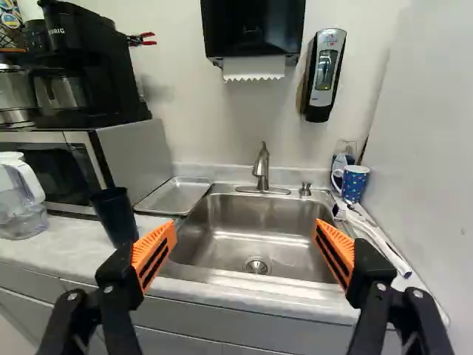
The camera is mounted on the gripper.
Q1. The blue mug @ <357, 186> less wide than 6 centimetres?
A1. no

Q2. How far is the black cup @ <117, 215> from me, looking through this camera? Round it. Don't use digits.
A2. forty-seven centimetres

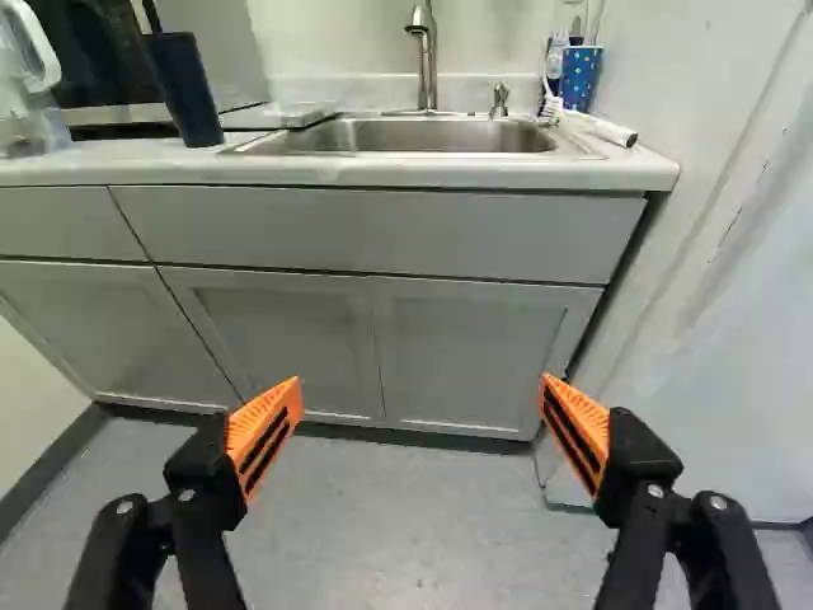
Q3. How far is the dark cup @ <186, 85> from me, looking through this camera? Round it. Don't use digits.
A3. fifty centimetres

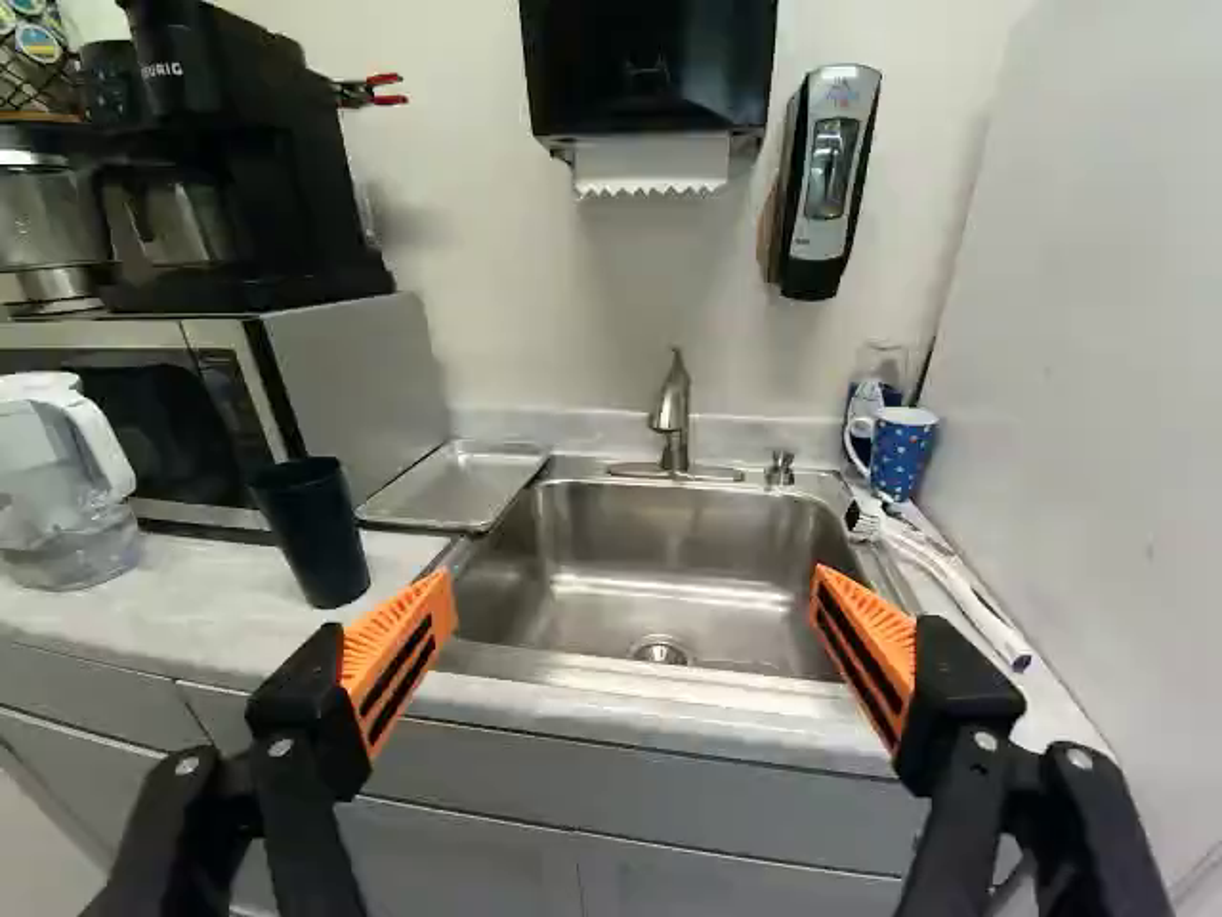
Q4. How far is the brush @ <955, 585> from me, looking through this camera? Round it. Don't use digits.
A4. fifty-five centimetres

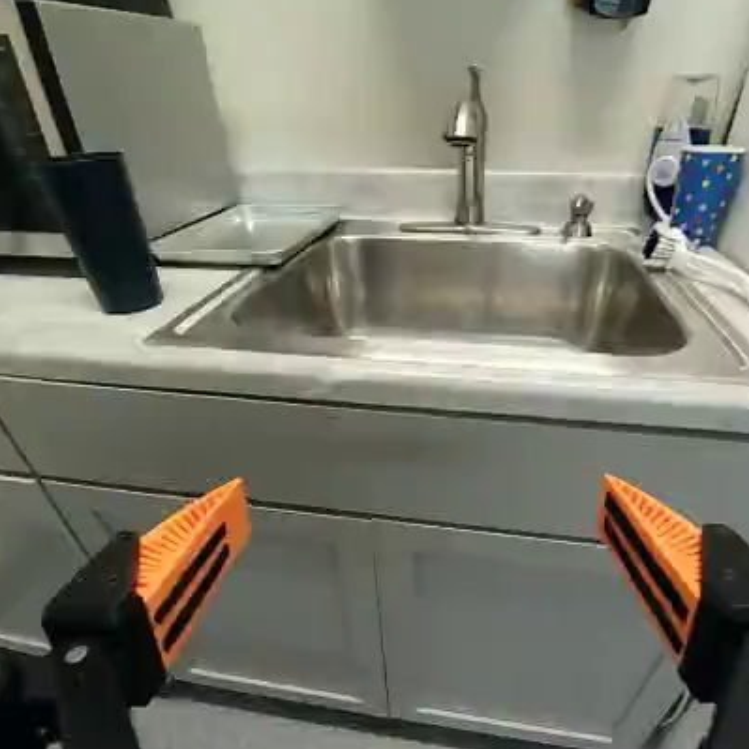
Q5. How far is the microwave @ <130, 100> from me, looking through this camera? Round it. Don't use digits.
A5. sixty-three centimetres

